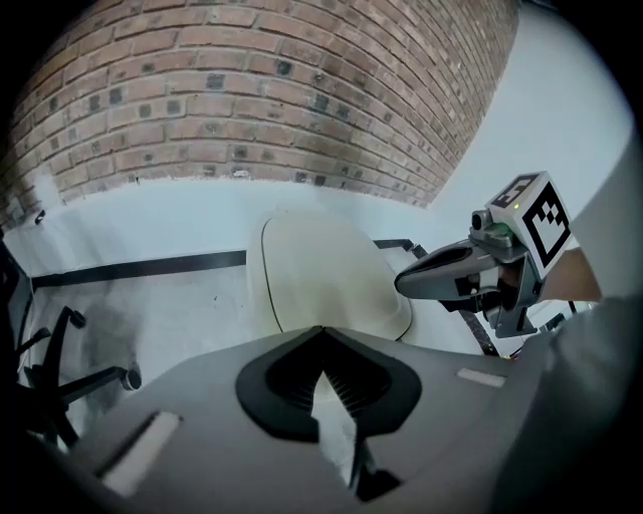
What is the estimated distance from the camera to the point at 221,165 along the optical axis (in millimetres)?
355

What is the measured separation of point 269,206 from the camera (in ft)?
1.69

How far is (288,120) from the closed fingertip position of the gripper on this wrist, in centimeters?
49.3

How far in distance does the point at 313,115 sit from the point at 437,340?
3.753ft

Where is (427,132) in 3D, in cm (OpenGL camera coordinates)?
(49.7, 56.5, -49.3)

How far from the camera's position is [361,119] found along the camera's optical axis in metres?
0.40

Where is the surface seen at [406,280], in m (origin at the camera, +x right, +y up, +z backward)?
(0.093, -0.028, -0.148)

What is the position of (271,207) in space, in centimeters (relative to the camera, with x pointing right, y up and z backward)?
(-17.1, 17.0, -51.8)

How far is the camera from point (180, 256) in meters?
0.45

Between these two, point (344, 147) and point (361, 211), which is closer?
point (344, 147)

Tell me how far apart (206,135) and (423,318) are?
1.18 meters

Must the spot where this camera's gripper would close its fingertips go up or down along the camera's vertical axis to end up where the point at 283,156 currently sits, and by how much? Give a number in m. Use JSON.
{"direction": "up", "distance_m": 0.358}

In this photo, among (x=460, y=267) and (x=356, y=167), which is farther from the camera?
(x=356, y=167)

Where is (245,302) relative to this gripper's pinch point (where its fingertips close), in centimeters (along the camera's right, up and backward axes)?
(-27.1, -12.0, -38.8)

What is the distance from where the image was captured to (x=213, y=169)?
352 millimetres

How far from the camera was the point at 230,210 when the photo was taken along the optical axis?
456mm

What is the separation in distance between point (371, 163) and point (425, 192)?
22.19 inches

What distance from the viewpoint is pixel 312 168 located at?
18.98 inches

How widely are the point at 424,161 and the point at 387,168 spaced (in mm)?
269

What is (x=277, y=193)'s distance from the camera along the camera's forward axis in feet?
1.62

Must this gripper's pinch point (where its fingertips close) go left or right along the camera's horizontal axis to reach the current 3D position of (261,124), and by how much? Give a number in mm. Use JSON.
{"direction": "left", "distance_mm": 163}

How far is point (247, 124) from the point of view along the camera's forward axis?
0.30 m

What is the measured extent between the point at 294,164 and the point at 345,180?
0.720 feet

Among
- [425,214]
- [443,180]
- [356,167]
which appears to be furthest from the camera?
[425,214]

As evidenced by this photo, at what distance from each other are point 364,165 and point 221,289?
73.2 cm

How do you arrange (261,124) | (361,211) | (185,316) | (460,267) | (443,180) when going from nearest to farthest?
(460,267) → (261,124) → (185,316) → (361,211) → (443,180)
